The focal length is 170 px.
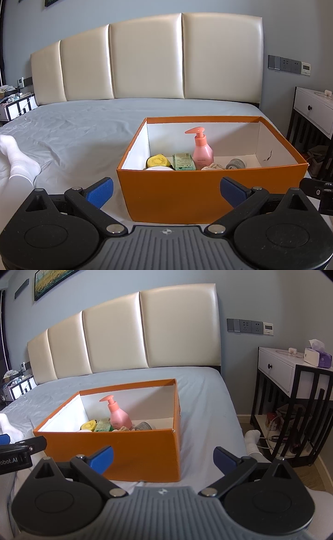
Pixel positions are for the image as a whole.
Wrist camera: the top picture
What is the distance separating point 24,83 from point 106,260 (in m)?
2.182

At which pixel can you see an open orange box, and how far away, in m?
(189,191), 0.230 m

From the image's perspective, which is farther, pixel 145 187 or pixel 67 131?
pixel 67 131

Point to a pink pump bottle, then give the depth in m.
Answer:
(202,150), 0.378 m

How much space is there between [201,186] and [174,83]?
0.854 m

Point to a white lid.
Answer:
[160,168]

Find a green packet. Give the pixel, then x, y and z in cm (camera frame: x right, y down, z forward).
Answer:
(184, 161), at (4.0, 6.1, 38.9)

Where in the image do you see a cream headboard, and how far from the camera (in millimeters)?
(147, 57), 957 millimeters

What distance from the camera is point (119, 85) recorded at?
1.075 metres

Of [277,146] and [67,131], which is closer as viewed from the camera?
[277,146]

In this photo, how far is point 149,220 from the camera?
0.271 meters

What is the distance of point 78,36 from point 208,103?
40.29 inches

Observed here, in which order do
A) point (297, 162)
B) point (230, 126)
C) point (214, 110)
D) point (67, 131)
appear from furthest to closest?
point (214, 110) > point (67, 131) > point (230, 126) > point (297, 162)

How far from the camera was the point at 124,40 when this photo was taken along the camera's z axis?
0.937 m

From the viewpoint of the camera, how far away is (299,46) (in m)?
0.752

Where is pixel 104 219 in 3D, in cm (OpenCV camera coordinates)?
(-2.7, 3.7, 6.5)

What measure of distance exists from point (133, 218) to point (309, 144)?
4.366 ft

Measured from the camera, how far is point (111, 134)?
2.055 feet

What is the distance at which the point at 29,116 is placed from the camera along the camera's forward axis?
1000mm

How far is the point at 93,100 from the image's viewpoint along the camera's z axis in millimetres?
1163

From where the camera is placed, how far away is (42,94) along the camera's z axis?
126.1cm

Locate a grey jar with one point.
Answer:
(235, 163)

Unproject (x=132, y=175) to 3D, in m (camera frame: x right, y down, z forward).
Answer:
(-0.047, 0.055, 0.229)
